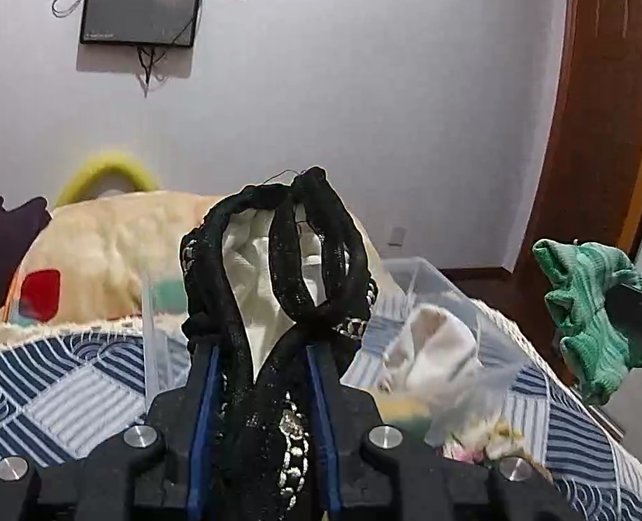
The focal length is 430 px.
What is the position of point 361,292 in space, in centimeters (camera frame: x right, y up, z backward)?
(1.2, -0.9, -12.4)

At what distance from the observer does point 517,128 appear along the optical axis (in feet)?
6.881

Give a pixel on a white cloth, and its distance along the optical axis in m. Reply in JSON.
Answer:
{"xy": [432, 348], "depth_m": 0.307}

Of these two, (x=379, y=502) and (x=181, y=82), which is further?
(x=181, y=82)

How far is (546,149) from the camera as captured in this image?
7.041 ft

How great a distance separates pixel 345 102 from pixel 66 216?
4.058 feet

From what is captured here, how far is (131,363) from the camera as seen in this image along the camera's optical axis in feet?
1.064

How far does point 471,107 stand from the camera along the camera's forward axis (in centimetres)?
191.3

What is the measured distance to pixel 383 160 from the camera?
1841 millimetres

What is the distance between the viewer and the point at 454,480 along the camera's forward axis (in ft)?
0.239

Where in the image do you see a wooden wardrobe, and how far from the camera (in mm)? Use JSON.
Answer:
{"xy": [608, 75], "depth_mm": 1696}

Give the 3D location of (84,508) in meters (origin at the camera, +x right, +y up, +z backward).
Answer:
(-0.037, -0.042, -0.054)

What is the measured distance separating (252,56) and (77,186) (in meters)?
0.800

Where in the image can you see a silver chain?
(292, 468)

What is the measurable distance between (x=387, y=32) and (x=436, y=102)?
0.405 meters

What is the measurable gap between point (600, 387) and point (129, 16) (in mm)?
1497

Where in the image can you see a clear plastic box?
(432, 285)

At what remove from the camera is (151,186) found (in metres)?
1.464

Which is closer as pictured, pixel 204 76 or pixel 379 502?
pixel 379 502

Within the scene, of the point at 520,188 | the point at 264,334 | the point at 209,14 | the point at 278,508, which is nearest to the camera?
the point at 278,508

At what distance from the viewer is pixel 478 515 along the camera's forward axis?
0.223 feet
